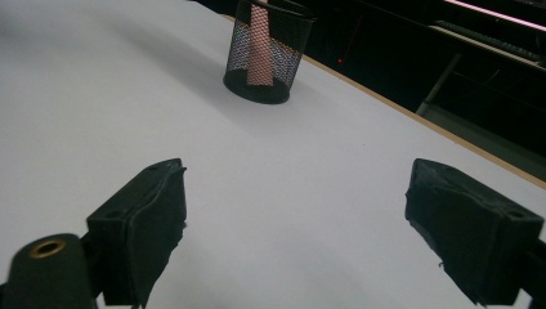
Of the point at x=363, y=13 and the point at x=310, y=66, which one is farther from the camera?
The point at x=363, y=13.
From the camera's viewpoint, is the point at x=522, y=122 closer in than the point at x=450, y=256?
Nope.
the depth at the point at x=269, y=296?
14.3 cm.
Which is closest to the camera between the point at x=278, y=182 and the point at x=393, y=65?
The point at x=278, y=182.
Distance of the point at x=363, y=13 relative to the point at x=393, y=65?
59.7 cm.
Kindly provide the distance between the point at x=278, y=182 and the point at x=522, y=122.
172.4 cm.
